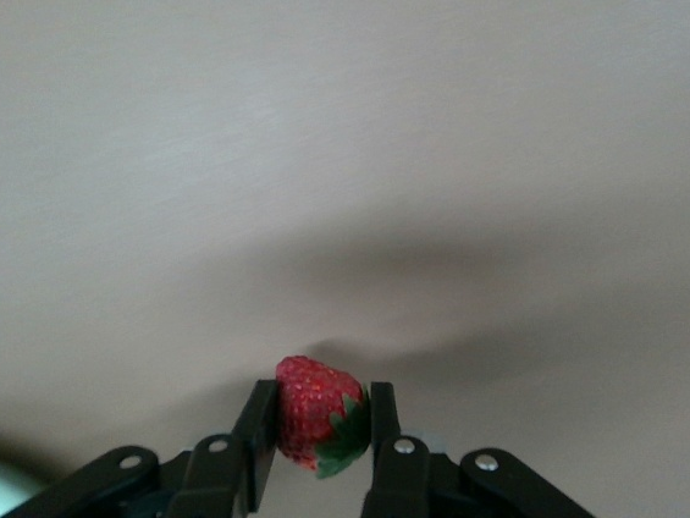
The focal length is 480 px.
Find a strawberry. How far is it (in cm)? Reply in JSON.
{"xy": [315, 411], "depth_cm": 14.7}
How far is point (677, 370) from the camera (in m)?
0.200
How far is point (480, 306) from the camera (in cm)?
19.6
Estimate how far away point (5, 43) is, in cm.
18.2
